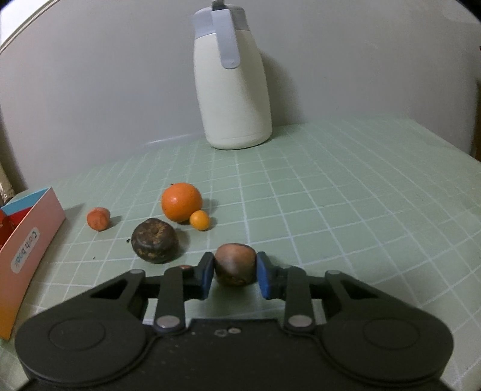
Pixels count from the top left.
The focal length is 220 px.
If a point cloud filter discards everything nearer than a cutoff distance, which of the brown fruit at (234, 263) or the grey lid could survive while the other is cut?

the grey lid

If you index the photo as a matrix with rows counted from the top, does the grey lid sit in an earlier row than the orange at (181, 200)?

yes

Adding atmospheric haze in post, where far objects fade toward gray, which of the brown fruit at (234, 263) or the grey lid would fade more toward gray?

the grey lid

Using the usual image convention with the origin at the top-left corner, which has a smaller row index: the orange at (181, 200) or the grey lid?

the grey lid

